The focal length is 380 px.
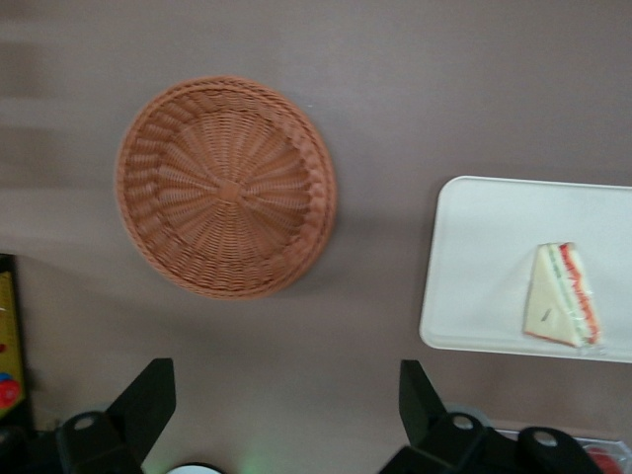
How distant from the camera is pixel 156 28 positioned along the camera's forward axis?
19.76 inches

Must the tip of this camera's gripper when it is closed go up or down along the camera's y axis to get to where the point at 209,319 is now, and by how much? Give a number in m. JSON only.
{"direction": "down", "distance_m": 0.070}

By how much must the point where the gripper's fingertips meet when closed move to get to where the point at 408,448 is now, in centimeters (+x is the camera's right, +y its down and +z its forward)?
(3.3, -0.5, -7.6)

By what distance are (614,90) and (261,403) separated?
2.257ft

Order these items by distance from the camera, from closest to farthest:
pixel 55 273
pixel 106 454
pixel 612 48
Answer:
pixel 106 454
pixel 612 48
pixel 55 273

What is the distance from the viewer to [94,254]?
589mm

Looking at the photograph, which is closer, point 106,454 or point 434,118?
point 106,454

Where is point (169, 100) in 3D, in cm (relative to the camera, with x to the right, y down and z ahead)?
(-18.5, -17.6, 47.3)

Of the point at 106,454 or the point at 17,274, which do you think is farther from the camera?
the point at 17,274

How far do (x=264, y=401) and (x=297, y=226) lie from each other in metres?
0.31

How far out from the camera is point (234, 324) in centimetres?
60.8

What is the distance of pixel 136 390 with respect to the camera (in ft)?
0.40

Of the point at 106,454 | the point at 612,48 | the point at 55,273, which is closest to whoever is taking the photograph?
the point at 106,454

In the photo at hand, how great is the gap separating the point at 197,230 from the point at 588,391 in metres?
0.66

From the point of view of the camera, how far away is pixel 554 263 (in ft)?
1.82

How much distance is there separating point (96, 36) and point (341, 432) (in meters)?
0.70

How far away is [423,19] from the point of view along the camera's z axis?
485 millimetres

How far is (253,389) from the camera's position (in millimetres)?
638

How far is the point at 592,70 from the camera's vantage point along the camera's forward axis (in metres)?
0.49

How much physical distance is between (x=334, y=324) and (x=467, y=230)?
0.800 feet

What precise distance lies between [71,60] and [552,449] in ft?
2.14

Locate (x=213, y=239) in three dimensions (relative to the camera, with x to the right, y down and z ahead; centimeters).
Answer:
(-15.3, -0.4, 55.9)

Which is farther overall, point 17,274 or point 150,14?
point 17,274

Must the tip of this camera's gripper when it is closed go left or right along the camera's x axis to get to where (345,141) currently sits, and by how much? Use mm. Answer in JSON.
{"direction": "right", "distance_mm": 48}

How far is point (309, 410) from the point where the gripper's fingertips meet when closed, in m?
0.53

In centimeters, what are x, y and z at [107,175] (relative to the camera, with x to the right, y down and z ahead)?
(-30.9, -9.8, 55.6)

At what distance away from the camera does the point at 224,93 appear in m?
0.47
